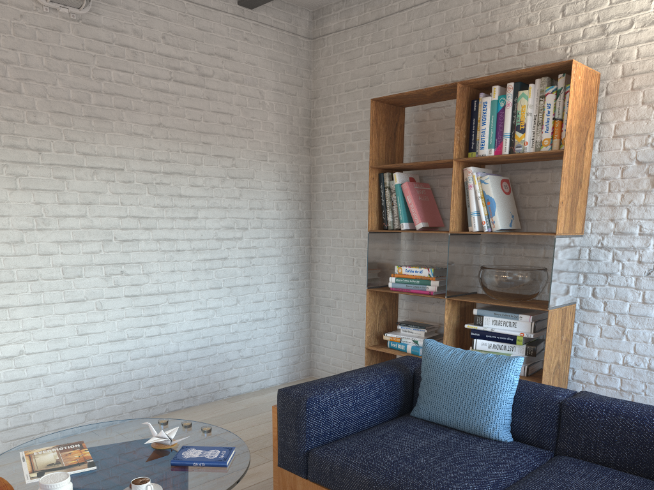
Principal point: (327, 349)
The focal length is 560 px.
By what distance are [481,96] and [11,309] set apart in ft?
9.83

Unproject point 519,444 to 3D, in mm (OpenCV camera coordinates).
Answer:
(867, 431, 2507)

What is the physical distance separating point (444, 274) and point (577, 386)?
109 centimetres

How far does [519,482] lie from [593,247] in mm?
1699

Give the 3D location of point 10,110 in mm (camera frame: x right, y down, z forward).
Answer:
(-1761, -1326, 3099)

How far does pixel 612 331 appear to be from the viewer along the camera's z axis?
3.20m

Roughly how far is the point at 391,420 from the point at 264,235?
2.19m

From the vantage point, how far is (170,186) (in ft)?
12.6

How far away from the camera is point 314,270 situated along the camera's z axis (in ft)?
16.0

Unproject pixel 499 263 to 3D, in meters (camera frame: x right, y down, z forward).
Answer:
(1.12, -0.56, 3.64)

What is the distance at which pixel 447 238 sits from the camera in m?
3.88

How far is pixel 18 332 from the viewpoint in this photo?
331 cm

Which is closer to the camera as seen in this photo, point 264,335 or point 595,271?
point 595,271

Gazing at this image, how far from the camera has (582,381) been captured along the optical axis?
3369 millimetres

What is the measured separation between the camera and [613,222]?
10.2ft

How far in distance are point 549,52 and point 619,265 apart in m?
1.30

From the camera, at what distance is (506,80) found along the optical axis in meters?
3.13

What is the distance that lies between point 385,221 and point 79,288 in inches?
80.7

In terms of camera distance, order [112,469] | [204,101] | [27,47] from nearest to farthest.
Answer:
[112,469] < [27,47] < [204,101]

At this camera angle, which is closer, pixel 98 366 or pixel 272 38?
pixel 98 366

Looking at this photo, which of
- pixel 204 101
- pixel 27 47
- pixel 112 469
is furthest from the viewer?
pixel 204 101

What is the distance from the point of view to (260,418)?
403 centimetres

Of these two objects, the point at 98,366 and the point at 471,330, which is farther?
the point at 98,366
